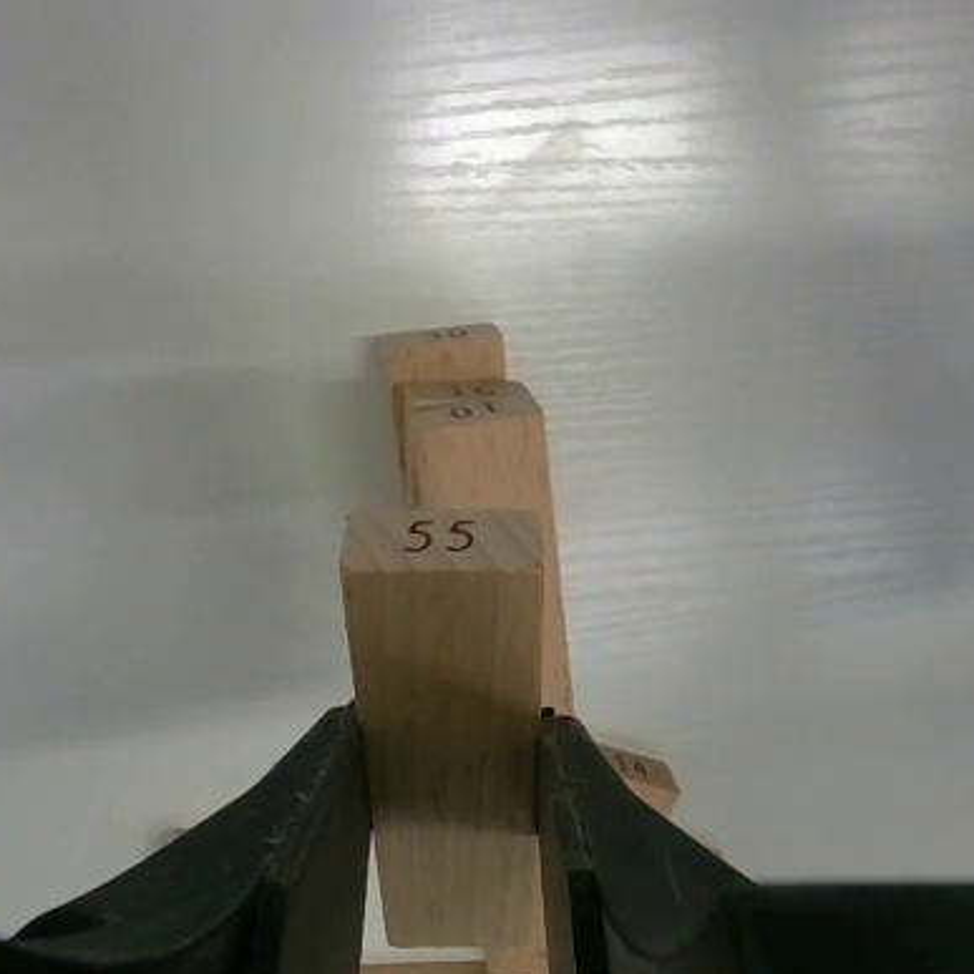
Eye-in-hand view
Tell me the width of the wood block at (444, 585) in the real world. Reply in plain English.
My estimate is 2.4 cm.
